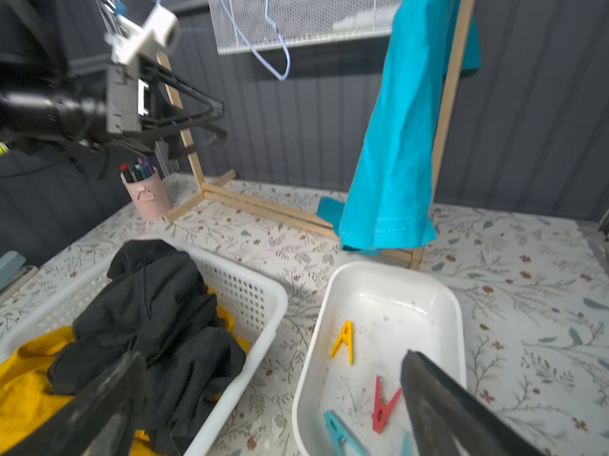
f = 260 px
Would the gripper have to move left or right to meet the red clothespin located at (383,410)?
right

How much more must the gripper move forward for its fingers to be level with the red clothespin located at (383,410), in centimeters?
~12.3 cm

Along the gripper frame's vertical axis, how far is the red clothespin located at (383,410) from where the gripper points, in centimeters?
down 24.3 cm

